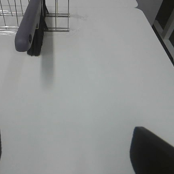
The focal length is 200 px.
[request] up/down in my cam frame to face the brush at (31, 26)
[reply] up
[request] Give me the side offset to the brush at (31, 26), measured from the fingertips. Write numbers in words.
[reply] left six centimetres
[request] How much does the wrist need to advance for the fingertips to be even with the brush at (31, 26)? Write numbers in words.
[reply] thirty centimetres
